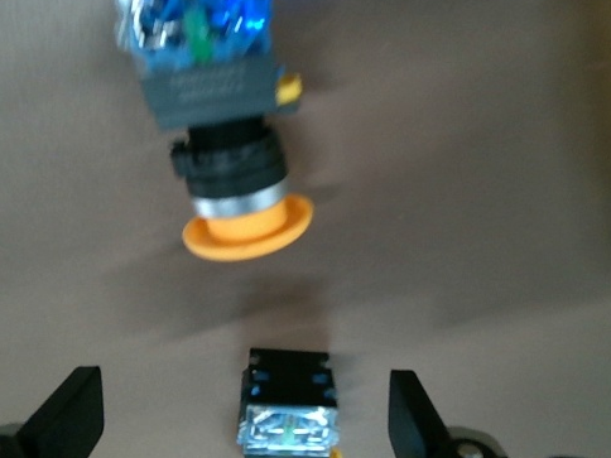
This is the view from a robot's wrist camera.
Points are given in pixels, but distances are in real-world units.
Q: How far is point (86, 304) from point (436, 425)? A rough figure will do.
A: 127 mm
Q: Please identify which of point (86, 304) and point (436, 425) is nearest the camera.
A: point (436, 425)
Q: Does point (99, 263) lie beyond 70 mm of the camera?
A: yes
